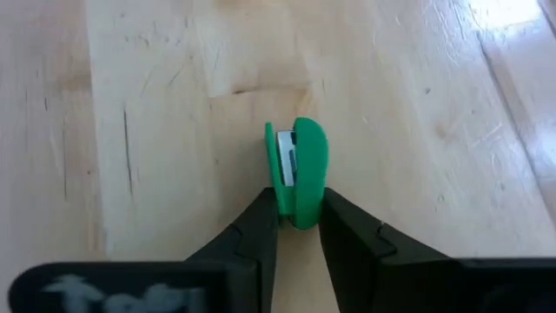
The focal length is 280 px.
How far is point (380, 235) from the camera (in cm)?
6.8
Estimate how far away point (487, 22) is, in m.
0.136
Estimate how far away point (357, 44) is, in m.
0.127
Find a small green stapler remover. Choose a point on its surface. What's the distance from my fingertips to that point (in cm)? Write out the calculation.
Where the fingertips would meet: at (303, 204), depth ≈ 10.9 cm
Small green stapler remover: at (298, 165), depth ≈ 9.6 cm
Forward = object depth - fingertip depth = 9.6 - 10.9 = -1.3 cm
Right of the fingertips ≈ -0.3 cm
Down from the fingertips ≈ -1.5 cm
Total distance = √(forward² + right² + down²) = √((-1.3)² + (-0.3)² + (-1.5)²) = 2.0 cm
